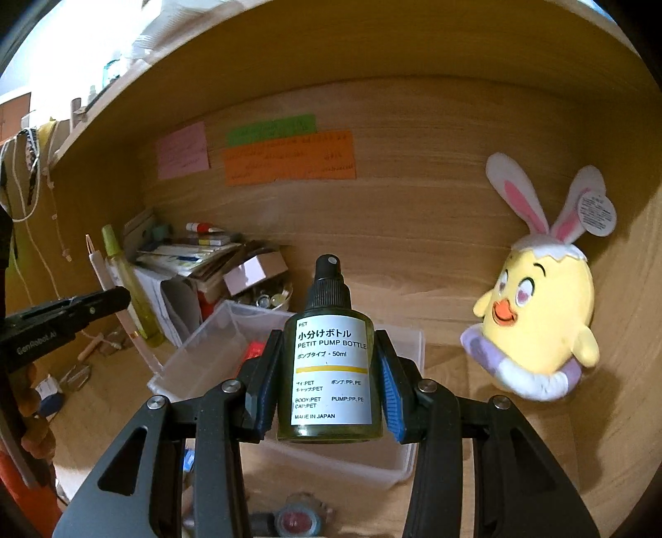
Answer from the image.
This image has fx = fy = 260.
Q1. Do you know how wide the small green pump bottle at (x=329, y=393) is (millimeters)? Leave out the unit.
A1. 34

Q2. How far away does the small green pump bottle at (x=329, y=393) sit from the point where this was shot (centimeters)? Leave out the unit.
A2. 8

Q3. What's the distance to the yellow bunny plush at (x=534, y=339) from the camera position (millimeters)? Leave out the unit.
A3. 177

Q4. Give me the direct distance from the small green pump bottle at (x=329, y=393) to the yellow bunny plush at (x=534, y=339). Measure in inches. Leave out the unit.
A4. 9

